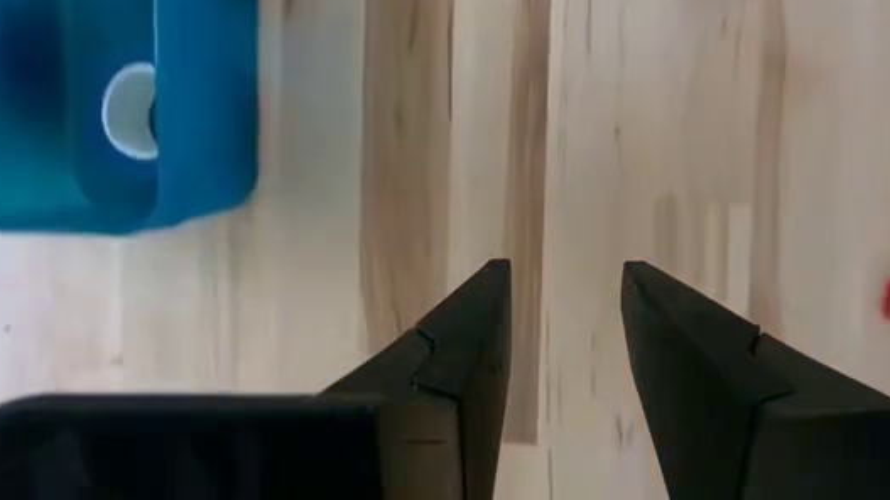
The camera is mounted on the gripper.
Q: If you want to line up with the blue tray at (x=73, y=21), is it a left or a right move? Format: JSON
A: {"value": "left"}
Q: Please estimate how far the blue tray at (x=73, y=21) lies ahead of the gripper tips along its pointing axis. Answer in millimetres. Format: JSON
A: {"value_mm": 201}
